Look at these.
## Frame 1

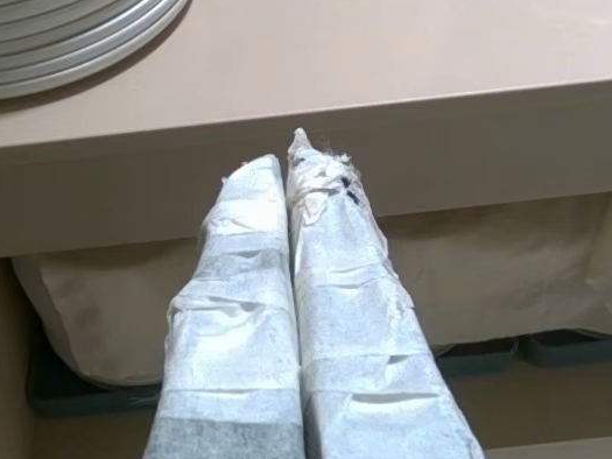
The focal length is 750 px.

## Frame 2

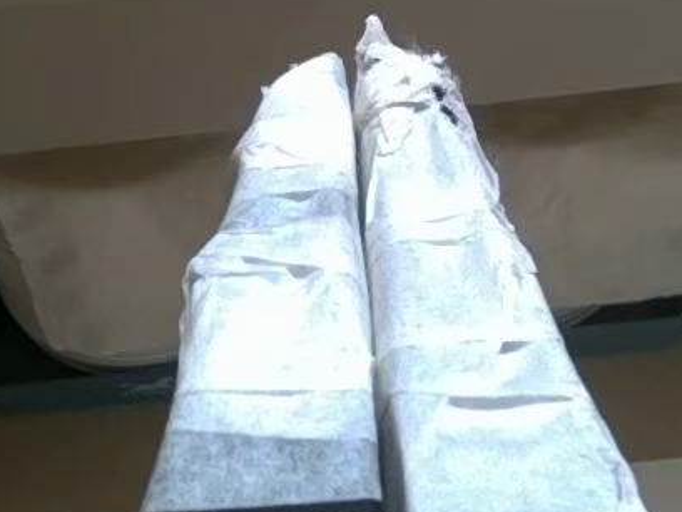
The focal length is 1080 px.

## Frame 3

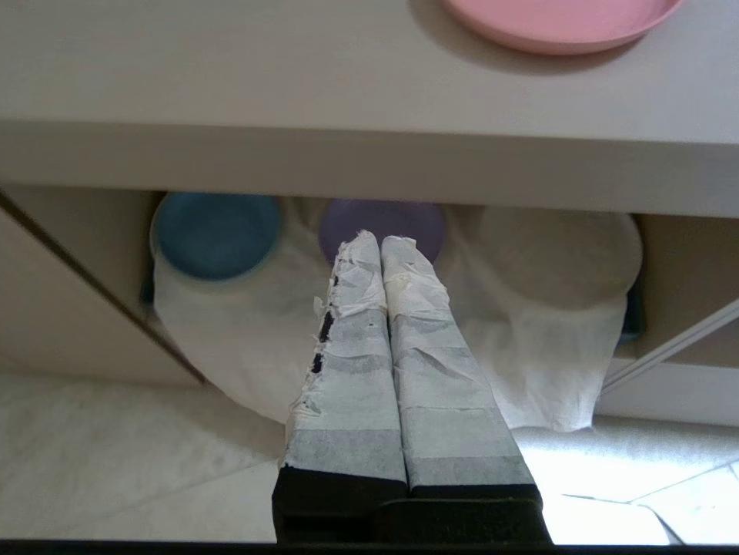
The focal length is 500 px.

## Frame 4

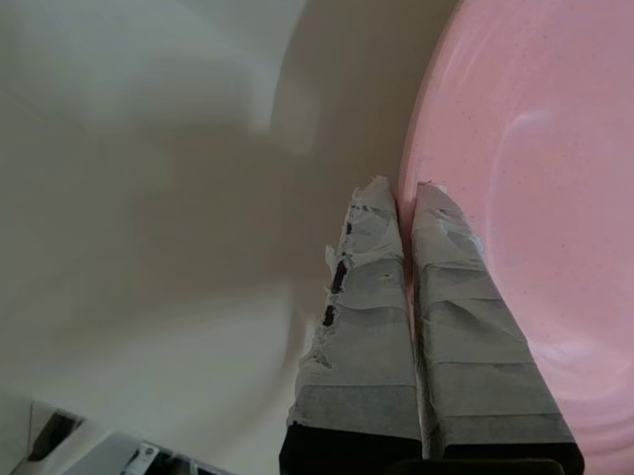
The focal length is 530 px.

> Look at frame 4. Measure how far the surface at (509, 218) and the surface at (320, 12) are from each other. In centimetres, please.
8.8 cm
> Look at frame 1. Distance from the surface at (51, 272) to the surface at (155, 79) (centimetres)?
30.0 cm
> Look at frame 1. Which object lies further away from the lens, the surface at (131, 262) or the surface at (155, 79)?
the surface at (131, 262)
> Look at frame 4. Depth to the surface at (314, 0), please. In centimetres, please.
14.2 cm
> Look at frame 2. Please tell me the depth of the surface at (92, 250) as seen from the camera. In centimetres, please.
67.9 cm
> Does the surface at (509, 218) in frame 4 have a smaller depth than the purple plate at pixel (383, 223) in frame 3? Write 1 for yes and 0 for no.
1
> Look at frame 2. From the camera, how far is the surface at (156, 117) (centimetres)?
44.4 cm
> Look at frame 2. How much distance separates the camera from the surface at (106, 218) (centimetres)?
66.0 cm
